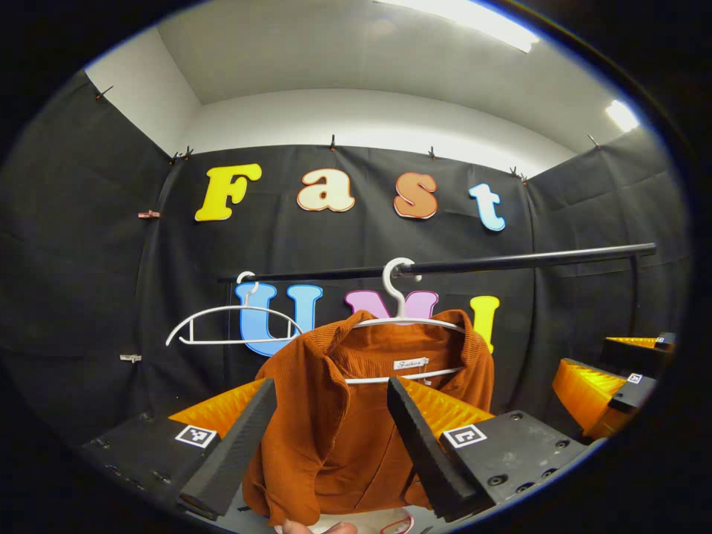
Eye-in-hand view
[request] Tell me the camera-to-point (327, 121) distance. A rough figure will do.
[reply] Measured from the camera, point (327, 121) is 1.48 m away.
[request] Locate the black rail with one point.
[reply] (489, 263)
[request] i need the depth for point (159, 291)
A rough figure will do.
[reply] In this image, the depth of point (159, 291) is roughly 0.73 m.
